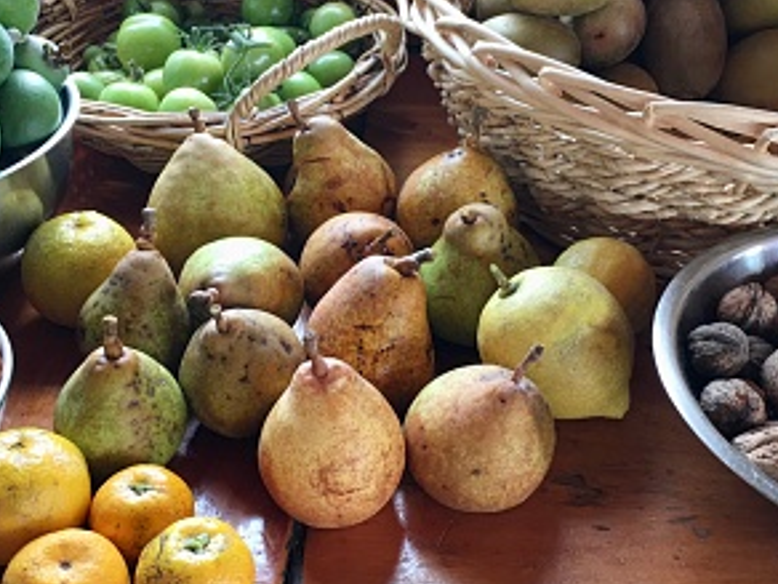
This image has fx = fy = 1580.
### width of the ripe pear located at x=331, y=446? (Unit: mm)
70 mm

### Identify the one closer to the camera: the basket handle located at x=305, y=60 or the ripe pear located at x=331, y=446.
the ripe pear

